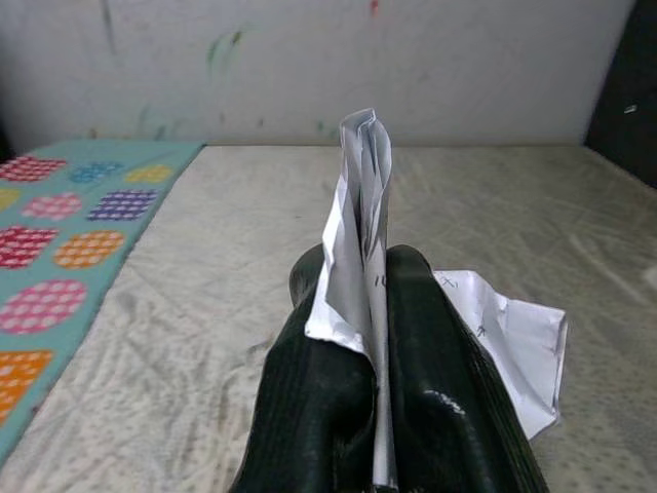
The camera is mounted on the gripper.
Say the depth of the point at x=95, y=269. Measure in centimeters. 78.3
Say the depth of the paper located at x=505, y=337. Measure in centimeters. 11.4
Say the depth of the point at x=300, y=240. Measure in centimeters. 86.1
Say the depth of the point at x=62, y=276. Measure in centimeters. 76.5
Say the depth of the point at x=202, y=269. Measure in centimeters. 78.6
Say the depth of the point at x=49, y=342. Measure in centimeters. 63.8
